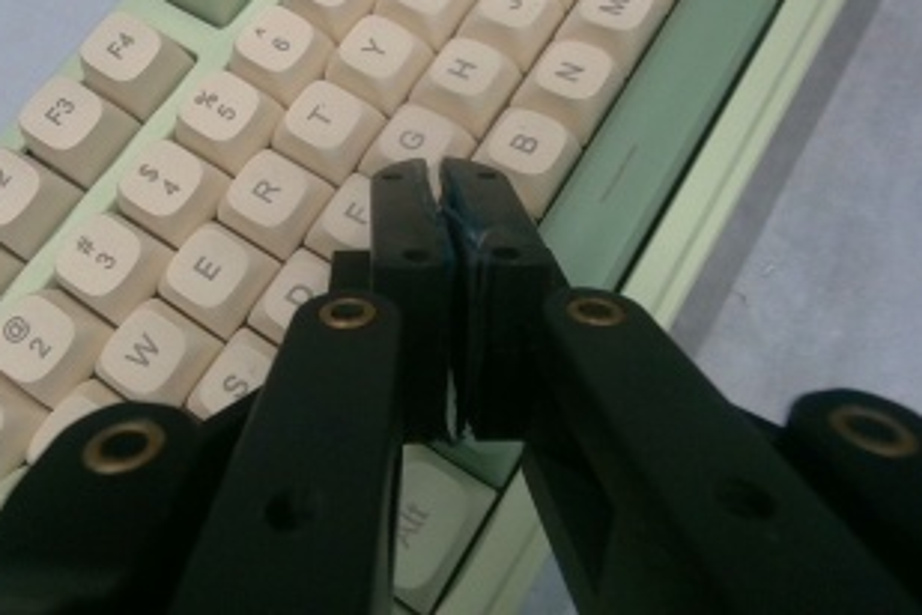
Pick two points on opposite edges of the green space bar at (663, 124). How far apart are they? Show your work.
True size ≈ 1.7 cm
Opposite edges: (620, 99), (697, 144)
Size in pixels = √((697 − 620)² + (144 − 99)²) = 89 px
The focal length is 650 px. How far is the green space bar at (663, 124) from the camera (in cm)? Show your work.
Depth = focal length × true size / size in pixels = 650 × 1.7 / 89 = 12.4 cm
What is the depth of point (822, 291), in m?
0.13
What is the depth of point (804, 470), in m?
0.06
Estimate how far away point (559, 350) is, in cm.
7.3
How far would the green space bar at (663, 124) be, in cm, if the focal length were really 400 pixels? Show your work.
Depth = focal length × true size / size in pixels = 400 × 1.7 / 89 = 7.6 cm
